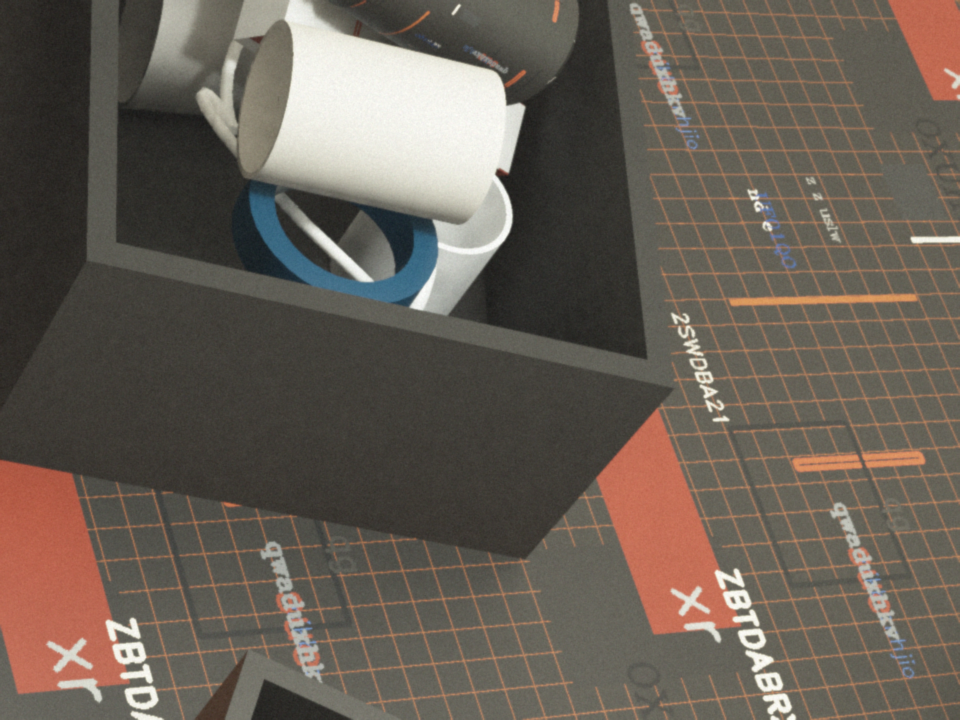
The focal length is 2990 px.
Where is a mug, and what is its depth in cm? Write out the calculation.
Pixel: (370, 123)
Edge pixels: (243, 93), (499, 153)
Span in the image = sqrt((499 - 243)^2 + (153 - 93)^2) = 263 px
Physical span: about 13.6 cm
Distance from the camera = focal length * physical span / span in the image = 2990 * 13.6 / 263 = 154.6 cm
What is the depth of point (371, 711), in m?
1.34
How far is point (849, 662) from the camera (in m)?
1.64
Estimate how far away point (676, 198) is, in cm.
178.2
